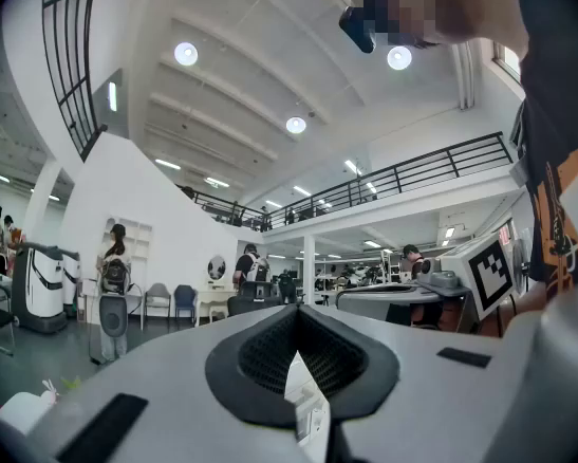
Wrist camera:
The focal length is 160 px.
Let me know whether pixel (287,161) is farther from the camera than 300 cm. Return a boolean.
true

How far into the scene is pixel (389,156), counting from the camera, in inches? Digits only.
144.1

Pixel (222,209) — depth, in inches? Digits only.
205.9

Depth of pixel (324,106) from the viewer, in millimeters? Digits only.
3723

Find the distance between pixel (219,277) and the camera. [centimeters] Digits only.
356.9

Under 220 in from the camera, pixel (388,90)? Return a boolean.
true

